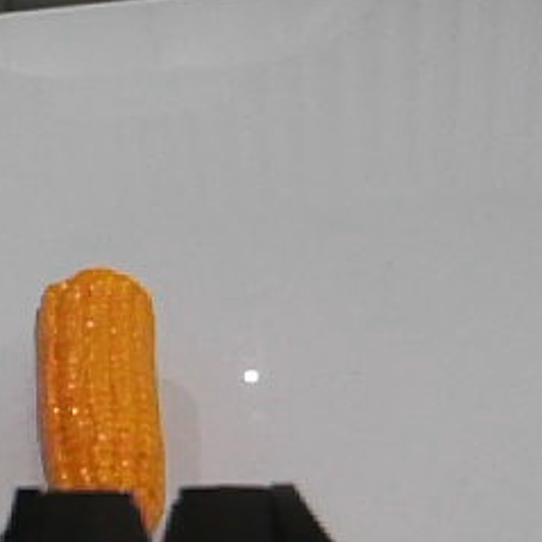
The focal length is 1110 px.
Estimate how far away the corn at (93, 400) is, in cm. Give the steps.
Real span: about 3.8 cm
Edges: (39, 405), (154, 396)
Span in pixels = sqrt((154 - 39)^2 + (405 - 396)^2) = 115 px
Distance = focal length * real span / span in pixels = 1110 * 3.8 / 115 = 36.7 cm
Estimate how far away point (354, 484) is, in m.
0.373
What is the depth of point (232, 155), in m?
0.611
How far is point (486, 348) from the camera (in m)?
0.433
